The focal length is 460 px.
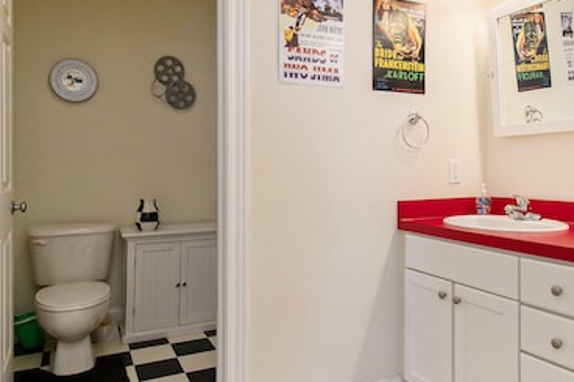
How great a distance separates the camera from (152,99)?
3.29m

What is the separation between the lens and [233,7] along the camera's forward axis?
5.77ft

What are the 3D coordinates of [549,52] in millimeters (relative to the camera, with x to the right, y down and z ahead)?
(1161, -612, 1928)

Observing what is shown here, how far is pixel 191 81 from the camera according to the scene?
3.40m

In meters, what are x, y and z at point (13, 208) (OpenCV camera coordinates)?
(-1.20, 0.08, 2.17)

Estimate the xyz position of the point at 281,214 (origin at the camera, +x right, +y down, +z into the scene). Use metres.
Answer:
(-0.01, 0.09, 1.88)

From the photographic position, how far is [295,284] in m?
1.91

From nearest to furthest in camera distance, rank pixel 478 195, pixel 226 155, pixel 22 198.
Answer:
pixel 226 155 < pixel 478 195 < pixel 22 198

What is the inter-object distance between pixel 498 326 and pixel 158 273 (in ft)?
6.94

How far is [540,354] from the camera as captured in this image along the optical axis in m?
1.44

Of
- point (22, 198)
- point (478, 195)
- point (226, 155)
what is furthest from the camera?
point (22, 198)

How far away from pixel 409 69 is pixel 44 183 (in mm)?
2356

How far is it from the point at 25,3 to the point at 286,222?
2343mm

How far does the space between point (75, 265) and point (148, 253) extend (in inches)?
16.0

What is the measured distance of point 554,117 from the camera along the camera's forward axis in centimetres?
195

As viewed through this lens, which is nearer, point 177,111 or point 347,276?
point 347,276

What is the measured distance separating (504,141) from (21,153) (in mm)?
2836

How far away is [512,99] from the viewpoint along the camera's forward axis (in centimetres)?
213

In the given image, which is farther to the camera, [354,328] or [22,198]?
[22,198]

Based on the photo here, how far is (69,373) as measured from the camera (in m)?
2.52

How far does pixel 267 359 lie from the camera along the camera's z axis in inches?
73.8

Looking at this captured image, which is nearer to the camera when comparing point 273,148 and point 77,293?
point 273,148

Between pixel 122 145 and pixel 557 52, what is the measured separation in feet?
8.69
